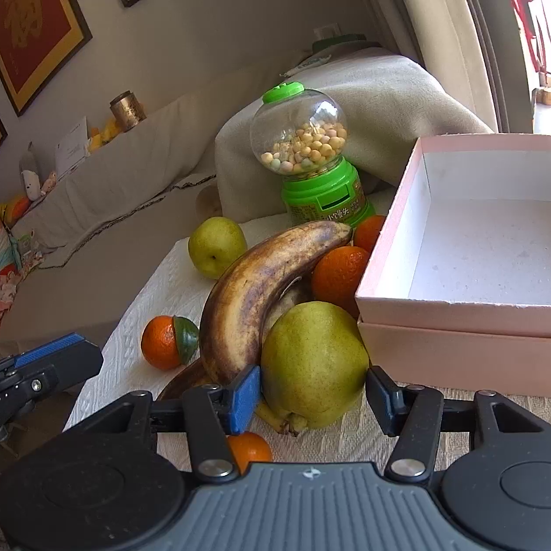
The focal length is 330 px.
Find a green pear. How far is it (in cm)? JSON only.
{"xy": [314, 354], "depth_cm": 14.9}
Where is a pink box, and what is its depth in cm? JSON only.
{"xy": [510, 239], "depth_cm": 22.2}
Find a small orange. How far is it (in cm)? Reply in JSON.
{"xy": [338, 273], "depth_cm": 20.4}
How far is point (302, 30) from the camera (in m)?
0.825
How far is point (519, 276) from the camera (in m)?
0.196
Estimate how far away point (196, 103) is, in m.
0.824
